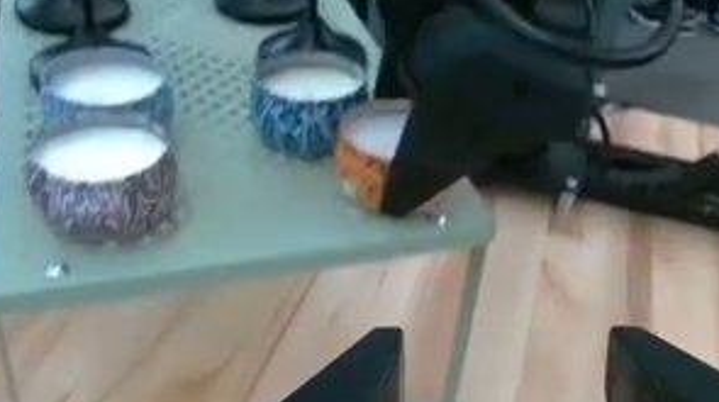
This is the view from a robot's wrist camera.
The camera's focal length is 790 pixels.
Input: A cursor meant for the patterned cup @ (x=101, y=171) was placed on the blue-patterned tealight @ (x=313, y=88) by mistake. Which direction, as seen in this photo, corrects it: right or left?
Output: left
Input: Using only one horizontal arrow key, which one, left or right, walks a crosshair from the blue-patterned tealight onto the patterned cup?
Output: left
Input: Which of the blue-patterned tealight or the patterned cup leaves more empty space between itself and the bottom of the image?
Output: the blue-patterned tealight
